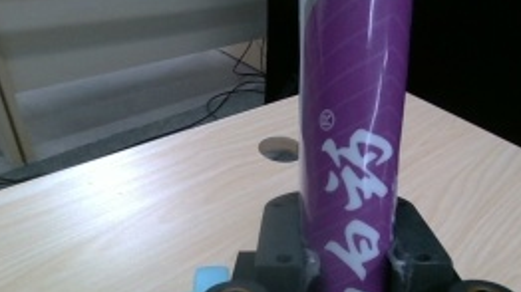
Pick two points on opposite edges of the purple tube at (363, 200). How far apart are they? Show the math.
Physical span ≈ 1.8 cm
Edges: (304, 198), (395, 202)
Apparent span = √((395 - 304)² + (202 - 198)²) = 91 px
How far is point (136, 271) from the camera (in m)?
0.310
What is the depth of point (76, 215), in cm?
34.5
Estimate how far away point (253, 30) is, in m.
1.775
